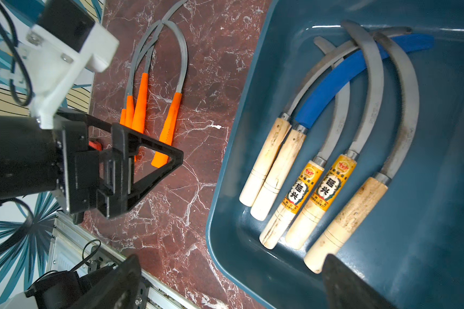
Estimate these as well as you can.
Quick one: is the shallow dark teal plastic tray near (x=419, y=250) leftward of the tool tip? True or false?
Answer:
False
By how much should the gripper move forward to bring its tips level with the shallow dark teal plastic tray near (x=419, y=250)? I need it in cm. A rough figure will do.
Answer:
8cm
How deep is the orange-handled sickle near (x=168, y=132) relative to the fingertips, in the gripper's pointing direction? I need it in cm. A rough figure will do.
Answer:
28cm
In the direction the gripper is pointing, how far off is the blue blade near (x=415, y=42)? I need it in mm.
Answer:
181mm
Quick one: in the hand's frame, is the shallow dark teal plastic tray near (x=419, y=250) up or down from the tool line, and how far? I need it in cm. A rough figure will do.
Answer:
Down 9cm
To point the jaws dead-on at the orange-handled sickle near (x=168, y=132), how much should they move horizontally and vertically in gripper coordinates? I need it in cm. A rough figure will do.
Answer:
Left 12cm, then down 3cm
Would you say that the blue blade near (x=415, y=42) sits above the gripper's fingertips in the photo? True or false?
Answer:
True
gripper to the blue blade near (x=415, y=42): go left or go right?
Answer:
Right
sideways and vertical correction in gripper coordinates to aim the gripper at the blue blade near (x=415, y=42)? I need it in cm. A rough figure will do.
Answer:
Right 21cm, then up 11cm
